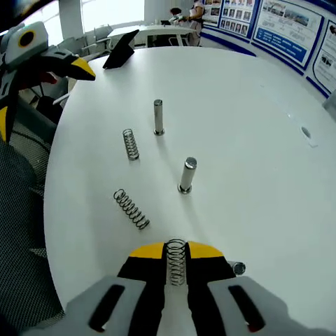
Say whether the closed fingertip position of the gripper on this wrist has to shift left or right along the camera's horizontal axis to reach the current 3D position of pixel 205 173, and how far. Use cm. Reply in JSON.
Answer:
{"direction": "right", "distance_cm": 3.8}

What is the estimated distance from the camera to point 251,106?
285mm

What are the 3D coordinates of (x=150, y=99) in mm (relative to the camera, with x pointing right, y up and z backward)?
(-38, 141, -280)

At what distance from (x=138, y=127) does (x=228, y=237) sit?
0.21 metres

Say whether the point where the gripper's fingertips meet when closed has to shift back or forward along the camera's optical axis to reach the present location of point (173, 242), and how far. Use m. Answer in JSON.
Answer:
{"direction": "forward", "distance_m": 0.023}

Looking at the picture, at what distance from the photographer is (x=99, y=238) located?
0.483ft

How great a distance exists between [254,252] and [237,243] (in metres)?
0.03

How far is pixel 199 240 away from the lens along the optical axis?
14.8cm

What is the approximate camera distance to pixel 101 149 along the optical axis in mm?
215

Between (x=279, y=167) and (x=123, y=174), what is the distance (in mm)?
251

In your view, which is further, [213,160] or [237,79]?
[237,79]

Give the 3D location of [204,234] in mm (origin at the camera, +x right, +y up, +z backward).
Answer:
(40, -76, -151)

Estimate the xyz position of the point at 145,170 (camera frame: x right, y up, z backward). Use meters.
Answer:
(-0.029, -0.003, -0.195)

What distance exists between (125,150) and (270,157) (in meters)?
0.24

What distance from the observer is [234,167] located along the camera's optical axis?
199 millimetres

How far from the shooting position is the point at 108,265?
131 millimetres

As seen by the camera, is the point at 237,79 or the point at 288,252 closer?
the point at 288,252

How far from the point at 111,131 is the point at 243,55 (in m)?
0.91

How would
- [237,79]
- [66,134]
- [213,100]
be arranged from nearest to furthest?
[66,134] → [213,100] → [237,79]

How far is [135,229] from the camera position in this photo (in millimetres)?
155

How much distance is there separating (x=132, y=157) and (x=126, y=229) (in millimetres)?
96

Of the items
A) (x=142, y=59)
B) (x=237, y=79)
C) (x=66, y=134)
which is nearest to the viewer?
(x=66, y=134)

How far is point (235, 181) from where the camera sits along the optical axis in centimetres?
18.6

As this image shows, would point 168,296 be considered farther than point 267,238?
No

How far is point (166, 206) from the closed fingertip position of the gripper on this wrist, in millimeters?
52

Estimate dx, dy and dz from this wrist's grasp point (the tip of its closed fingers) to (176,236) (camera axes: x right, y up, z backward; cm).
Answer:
(-0.3, -1.1, -2.8)

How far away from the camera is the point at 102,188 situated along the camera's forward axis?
180 millimetres
